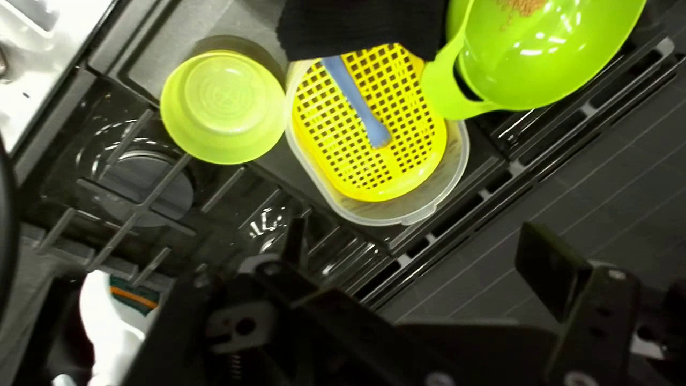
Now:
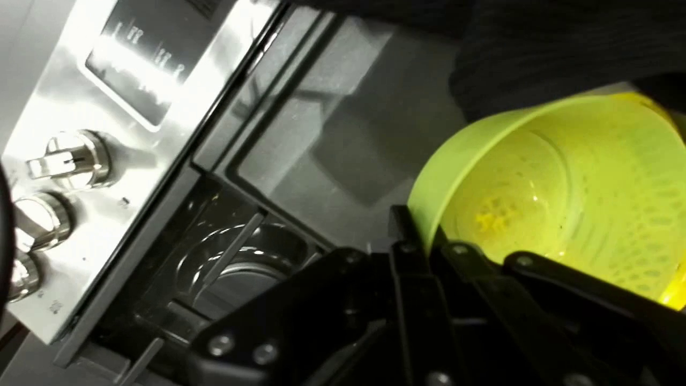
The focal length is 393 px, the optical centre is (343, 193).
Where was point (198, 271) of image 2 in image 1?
[96, 160]
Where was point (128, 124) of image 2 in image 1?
[20, 28]
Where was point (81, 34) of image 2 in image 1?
out of view
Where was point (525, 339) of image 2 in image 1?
on the gripper
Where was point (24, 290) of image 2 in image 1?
out of view
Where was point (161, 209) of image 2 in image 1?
[63, 104]
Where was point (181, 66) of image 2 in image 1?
out of view
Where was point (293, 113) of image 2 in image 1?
[172, 30]
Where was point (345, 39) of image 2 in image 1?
out of view
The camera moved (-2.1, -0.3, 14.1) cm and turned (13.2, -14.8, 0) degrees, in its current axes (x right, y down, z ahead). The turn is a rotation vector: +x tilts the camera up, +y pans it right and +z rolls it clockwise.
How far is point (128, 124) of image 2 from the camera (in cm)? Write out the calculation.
Match in image 1: (20, 28)
Lens distortion: small
Corrected for the turn = (20, 28) rotated by (-13.2, 14.8, 0) degrees = (176, 143)
Parallax in x = 176 − 128 = 48 px
Pixels from centre = 176 − 343 = -167 px
Depth = (focal length × move right − pixels from centre × move ahead) / parallax = (393 × (-2.1) − (-167) × 14.1) / 48 = (-825.3 − (-2354.7)) / 48 = 1529.4 / 48 = 31.9 cm
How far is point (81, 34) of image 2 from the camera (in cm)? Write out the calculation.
Match in image 1: out of view, so can't triangulate
Depth by eye ≈ 31.0 cm
